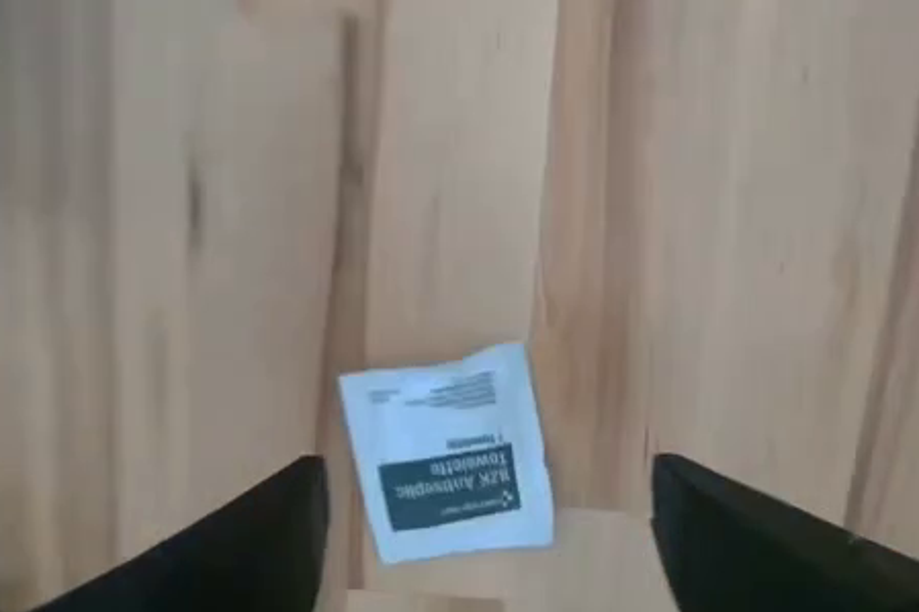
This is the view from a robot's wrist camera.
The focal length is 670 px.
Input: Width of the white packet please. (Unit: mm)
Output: About 51 millimeters
